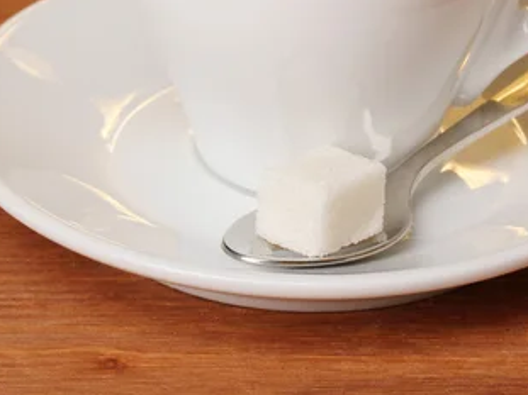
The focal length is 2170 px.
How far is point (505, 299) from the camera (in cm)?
34.4
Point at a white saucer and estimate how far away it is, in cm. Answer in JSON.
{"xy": [174, 214], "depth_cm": 36.1}
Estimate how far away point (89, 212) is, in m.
0.352
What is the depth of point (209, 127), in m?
0.369
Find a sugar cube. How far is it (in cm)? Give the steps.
Position in the image: (321, 202)
Edges: (257, 219), (382, 185)
Size in the image = sqrt((382 - 257)^2 + (219 - 185)^2) = 130 px
Physical size ≈ 2.0 cm
Distance = focal length * physical size / size in the image = 2170 * 2.0 / 130 = 33.4 cm
